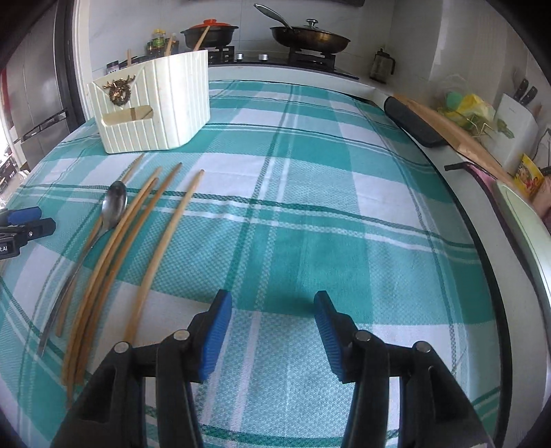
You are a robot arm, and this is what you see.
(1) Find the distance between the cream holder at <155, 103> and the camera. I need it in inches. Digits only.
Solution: 7.1
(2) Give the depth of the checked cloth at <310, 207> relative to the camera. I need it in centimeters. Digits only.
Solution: 18.2
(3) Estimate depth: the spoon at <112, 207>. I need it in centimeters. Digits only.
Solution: 15.1
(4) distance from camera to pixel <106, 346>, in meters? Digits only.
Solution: 0.094
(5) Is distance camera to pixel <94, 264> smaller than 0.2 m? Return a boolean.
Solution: true
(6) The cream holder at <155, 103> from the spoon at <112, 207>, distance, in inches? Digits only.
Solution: 5.2
